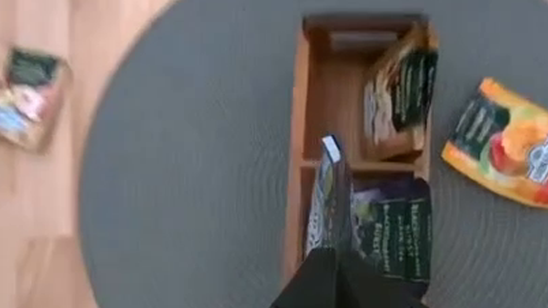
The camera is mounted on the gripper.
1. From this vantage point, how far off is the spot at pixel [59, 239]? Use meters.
around 0.326 meters
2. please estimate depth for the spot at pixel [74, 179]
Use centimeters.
around 33.3 centimeters
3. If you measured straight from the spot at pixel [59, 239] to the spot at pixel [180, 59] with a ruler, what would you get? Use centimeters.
around 16.0 centimeters
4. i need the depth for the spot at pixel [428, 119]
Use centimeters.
around 21.7 centimeters
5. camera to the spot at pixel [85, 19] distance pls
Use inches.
around 14.1 inches
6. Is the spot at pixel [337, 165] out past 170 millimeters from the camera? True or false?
false
